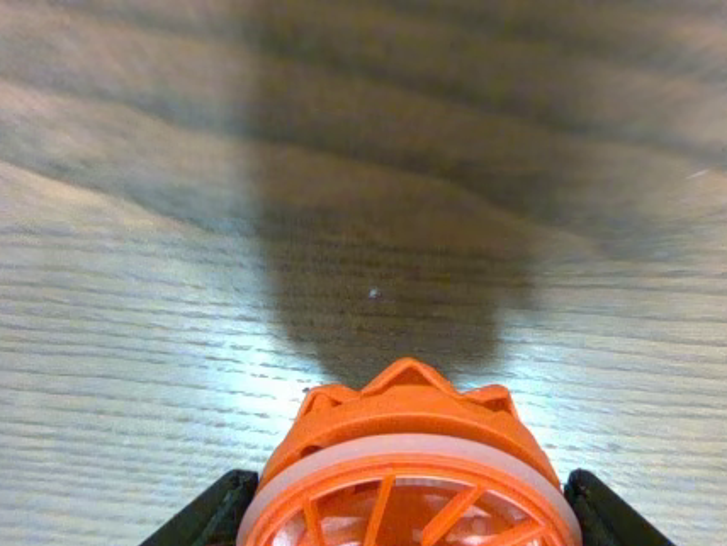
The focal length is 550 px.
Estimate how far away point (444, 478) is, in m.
0.07
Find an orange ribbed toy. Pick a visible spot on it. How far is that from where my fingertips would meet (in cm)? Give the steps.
Where the fingertips would meet: at (395, 502), depth: about 9.5 cm
Orange ribbed toy: at (408, 516), depth: about 7.7 cm
Ahead = object depth - fingertip depth = 7.7 - 9.5 = -1.8 cm
Right of the fingertips: about 0.2 cm
Down from the fingertips: about -0.5 cm
Total distance = sqrt(ahead^2 + right^2 + down^2) = sqrt((-1.8)^2 + 0.2^2 + (-0.5)^2) = 1.9 cm
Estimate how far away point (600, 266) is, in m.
0.12
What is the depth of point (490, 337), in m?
0.12
